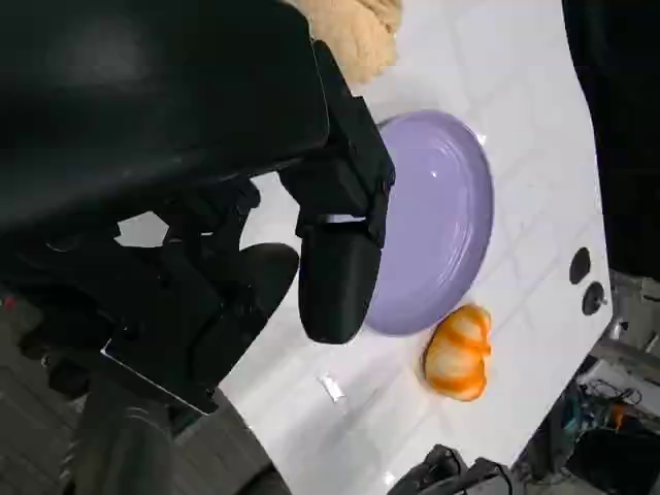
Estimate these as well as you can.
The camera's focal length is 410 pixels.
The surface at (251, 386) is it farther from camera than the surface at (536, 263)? Nope.
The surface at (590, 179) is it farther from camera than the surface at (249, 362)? Yep.
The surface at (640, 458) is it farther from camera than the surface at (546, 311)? Yep.
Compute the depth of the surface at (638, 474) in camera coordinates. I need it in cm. 186.5 cm.
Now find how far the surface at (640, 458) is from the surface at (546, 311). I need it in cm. 201.4 cm.
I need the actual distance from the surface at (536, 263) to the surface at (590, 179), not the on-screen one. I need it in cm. 14.9 cm.
